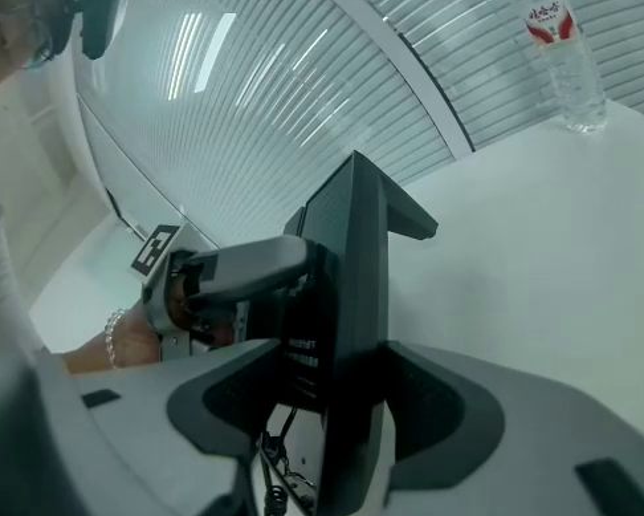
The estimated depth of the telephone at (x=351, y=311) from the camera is 10.4 cm.
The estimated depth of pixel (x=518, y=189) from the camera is 21.9 cm.
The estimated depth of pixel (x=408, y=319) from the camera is 26.1 cm.
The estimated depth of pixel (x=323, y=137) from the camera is 40.5 cm.
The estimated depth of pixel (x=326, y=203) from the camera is 13.8 cm.
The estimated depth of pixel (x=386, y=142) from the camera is 36.0 cm.
